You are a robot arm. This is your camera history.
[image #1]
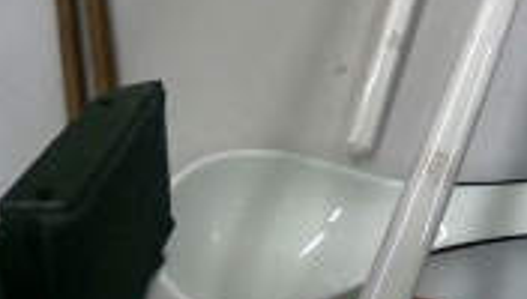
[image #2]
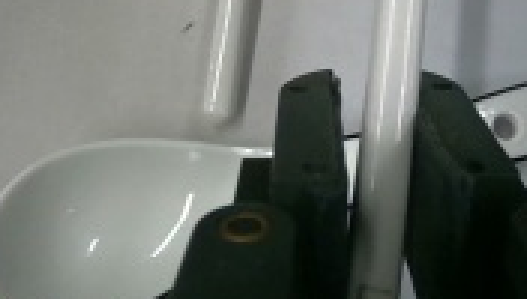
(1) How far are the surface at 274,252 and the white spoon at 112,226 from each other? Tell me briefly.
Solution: They're about 0.087 m apart.
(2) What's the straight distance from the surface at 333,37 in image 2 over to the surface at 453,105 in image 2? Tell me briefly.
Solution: 0.074 m or so.
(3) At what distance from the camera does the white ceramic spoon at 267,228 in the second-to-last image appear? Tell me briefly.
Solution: It's roughly 0.168 m from the lens.
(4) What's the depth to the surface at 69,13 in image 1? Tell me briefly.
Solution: Close to 0.200 m.
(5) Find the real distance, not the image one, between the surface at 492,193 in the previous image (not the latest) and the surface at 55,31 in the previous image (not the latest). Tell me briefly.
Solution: Just about 0.137 m.
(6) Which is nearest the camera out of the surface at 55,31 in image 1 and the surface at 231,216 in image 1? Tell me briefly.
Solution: The closer one is the surface at 231,216 in image 1.
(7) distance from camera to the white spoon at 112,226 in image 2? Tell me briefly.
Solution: About 0.147 m.
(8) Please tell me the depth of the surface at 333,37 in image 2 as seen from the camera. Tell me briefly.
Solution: Maybe 0.159 m.
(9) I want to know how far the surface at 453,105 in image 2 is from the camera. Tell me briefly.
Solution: 0.089 m or so.
